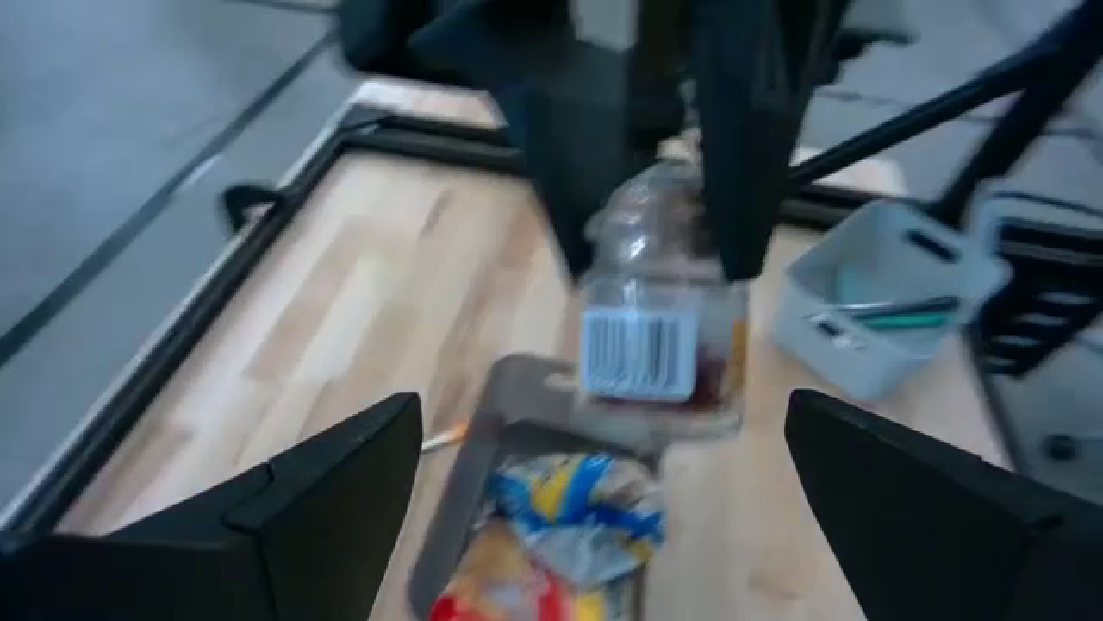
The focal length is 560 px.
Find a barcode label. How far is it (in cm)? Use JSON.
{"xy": [638, 352], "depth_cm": 11.4}
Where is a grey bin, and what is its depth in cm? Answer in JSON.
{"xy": [890, 256], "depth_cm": 59.7}
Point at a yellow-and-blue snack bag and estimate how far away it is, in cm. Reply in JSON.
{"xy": [579, 501], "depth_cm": 32.7}
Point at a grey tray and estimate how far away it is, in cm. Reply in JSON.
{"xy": [519, 428], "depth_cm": 46.7}
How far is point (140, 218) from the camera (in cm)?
186.7
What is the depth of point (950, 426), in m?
0.50
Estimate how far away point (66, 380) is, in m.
1.46
